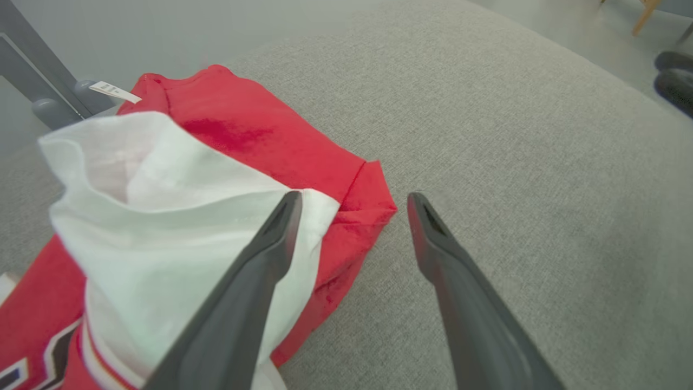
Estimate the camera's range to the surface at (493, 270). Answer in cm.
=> Looking through the camera, the surface at (493, 270) is about 17.0cm away.
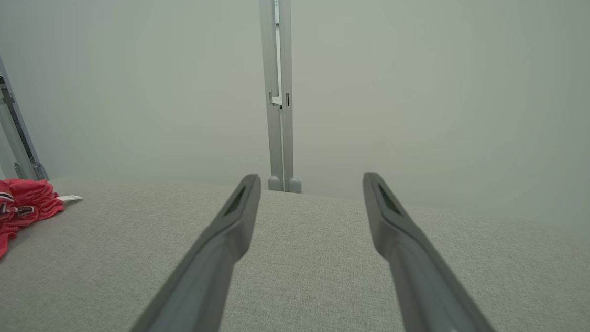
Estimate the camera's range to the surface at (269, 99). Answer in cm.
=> Looking through the camera, the surface at (269, 99) is about 73.9cm away.
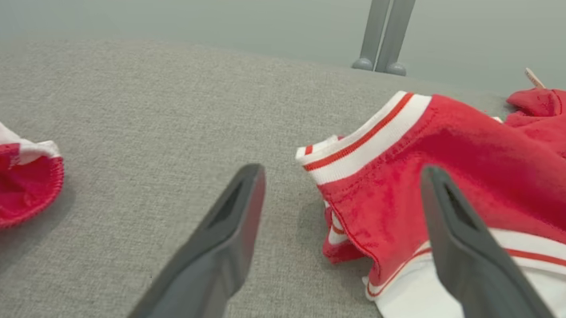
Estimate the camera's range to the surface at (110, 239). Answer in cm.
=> Looking through the camera, the surface at (110, 239) is about 21.9cm away.
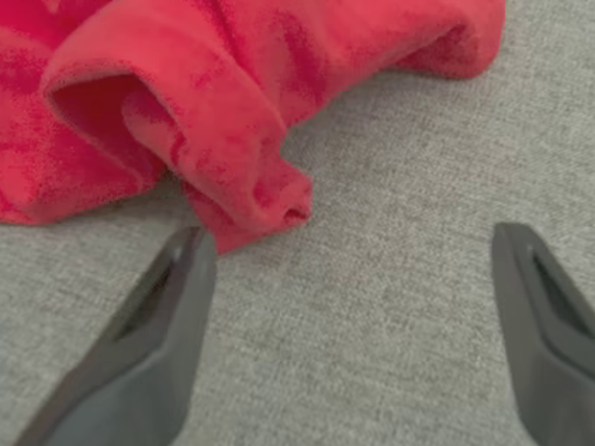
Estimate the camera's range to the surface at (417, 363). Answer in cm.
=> Looking through the camera, the surface at (417, 363) is about 13.7cm away.
